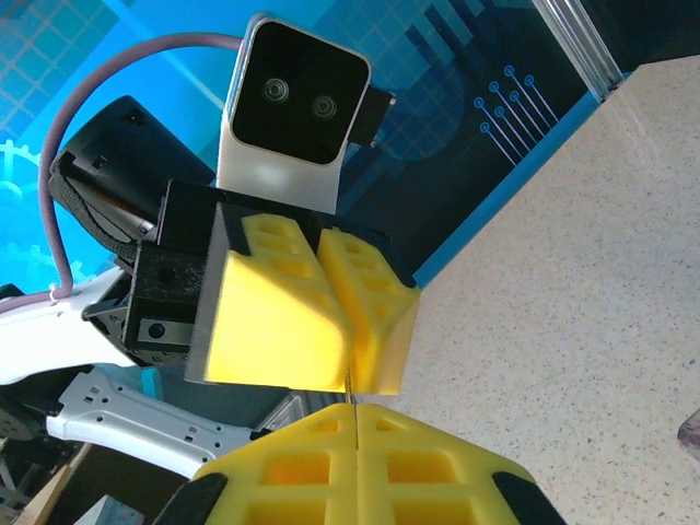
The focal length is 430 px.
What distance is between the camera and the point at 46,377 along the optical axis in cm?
40.0

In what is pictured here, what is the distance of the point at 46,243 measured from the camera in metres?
0.66

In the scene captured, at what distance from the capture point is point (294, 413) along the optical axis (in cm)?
75.6

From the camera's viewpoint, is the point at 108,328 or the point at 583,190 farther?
the point at 583,190

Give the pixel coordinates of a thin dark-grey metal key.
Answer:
(350, 397)

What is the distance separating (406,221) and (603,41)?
447 millimetres

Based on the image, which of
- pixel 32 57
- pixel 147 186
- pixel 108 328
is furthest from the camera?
pixel 32 57

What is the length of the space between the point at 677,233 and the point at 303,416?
589 millimetres

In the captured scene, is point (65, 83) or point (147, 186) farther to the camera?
point (65, 83)

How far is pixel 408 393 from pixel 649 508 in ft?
1.00

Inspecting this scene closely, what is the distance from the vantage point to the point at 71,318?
29.0 centimetres

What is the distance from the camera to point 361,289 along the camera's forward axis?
116 millimetres

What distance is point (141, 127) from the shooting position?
0.21m

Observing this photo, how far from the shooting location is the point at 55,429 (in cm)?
39.6

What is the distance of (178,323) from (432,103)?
2.191ft

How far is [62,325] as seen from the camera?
11.62 inches

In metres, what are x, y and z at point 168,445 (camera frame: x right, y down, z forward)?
(-0.179, 0.175, 0.416)

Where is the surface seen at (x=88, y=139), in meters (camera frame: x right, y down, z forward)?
(-0.122, -0.059, 0.196)
